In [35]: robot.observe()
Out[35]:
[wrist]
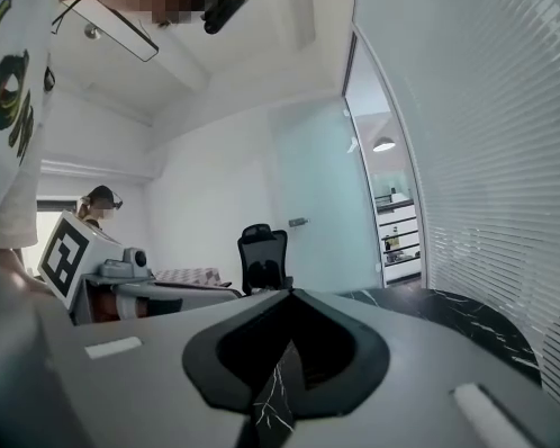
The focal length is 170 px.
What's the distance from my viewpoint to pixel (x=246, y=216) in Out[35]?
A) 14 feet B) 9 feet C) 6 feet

C

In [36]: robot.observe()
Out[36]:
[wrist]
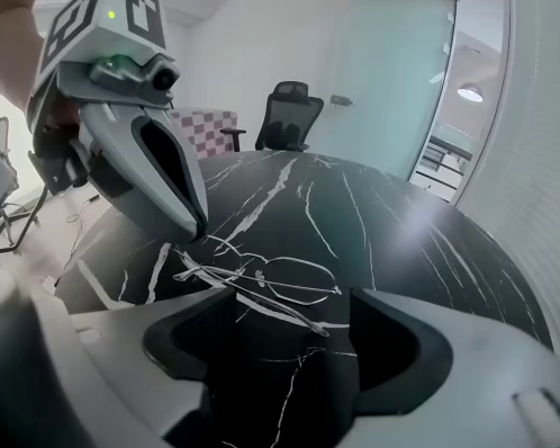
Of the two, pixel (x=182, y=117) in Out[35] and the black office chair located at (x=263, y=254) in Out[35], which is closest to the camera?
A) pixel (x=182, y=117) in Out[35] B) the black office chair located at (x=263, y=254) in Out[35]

B

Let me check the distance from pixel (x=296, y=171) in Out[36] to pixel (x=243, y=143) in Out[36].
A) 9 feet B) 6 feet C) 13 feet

B

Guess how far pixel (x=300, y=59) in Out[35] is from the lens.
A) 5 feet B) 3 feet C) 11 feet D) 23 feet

A

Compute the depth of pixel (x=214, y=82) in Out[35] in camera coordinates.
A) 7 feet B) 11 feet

A

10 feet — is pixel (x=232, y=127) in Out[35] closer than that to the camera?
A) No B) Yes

B

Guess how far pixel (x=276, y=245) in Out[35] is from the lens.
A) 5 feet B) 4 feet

A

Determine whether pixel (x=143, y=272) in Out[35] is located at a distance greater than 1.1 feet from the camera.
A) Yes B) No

B

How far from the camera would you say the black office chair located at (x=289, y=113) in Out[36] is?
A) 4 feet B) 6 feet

A

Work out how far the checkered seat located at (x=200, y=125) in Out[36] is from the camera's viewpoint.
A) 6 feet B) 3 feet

B

